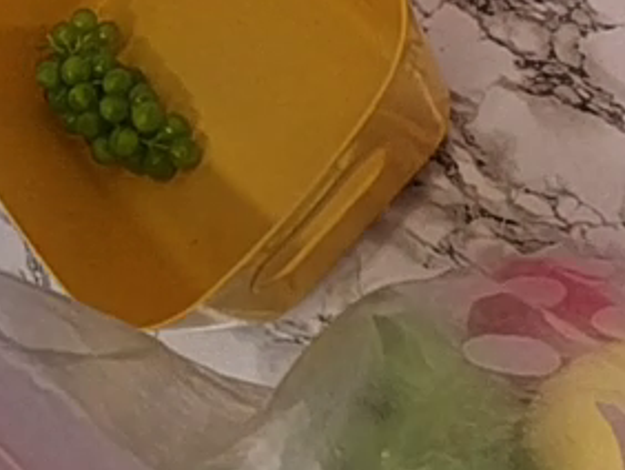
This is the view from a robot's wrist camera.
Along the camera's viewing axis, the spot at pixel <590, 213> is 360 millimeters out.
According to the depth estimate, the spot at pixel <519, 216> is 374 millimeters from the camera.
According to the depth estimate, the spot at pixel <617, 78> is 365 millimeters from the camera.
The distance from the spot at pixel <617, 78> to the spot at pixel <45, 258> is 297 millimeters.
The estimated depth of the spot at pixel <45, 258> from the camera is 347 millimeters.
